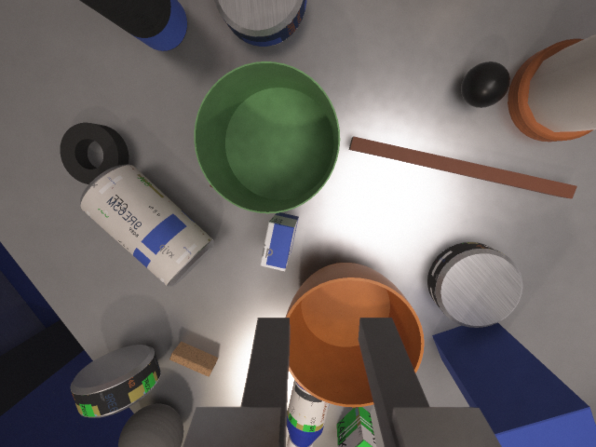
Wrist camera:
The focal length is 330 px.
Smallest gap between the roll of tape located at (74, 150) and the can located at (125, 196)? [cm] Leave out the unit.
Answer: 0.8
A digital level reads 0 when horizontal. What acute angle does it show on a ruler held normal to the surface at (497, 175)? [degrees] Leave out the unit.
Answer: 90
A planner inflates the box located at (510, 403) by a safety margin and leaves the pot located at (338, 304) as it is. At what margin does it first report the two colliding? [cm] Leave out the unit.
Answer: 4.3
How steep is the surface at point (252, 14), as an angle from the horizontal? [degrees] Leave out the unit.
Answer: 0
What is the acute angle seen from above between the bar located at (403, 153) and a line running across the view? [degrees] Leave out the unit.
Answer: 12
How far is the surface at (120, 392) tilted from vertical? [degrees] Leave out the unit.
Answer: 52
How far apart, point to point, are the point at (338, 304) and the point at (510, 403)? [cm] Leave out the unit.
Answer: 17.3
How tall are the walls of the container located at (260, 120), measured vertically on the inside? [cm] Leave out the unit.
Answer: 8.1
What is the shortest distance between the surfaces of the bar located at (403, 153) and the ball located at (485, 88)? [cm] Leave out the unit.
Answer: 5.0
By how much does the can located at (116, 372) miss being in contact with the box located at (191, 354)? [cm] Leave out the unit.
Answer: 1.4
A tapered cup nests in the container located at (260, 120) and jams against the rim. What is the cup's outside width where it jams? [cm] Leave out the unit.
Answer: 11.8
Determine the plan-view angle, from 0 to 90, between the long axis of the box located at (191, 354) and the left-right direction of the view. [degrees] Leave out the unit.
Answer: 24
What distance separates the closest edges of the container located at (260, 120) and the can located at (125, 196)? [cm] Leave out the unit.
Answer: 5.8
